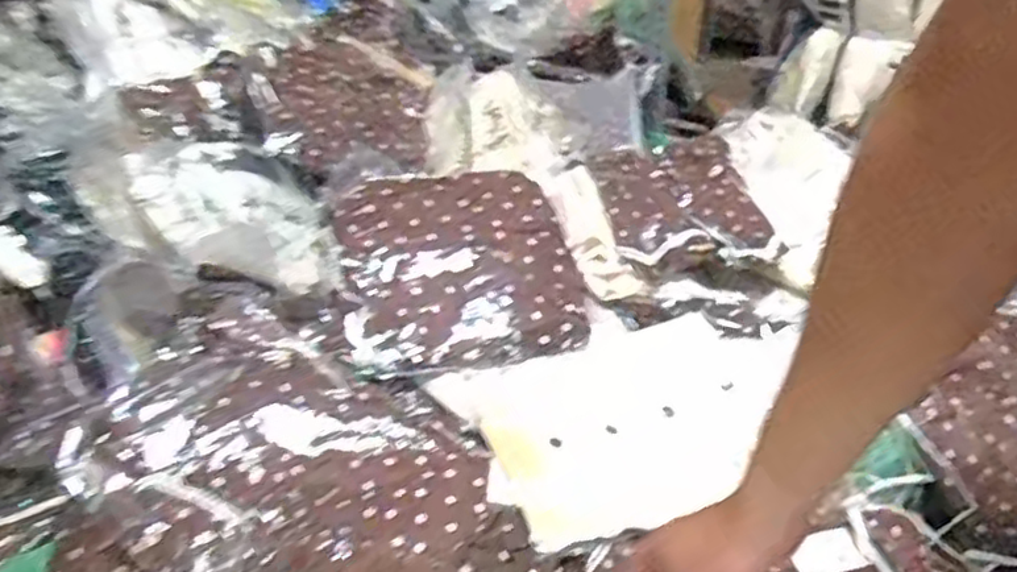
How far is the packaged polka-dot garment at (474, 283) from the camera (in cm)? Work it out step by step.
Edge pixels: (345, 280), (582, 280)
Physical size: about 24.8 cm
Size in the image = 582 - 345 = 237 px
Focal length: about 830 px
Distance = focal length * physical size / size in the image = 830 * 24.8 / 237 = 86.9 cm
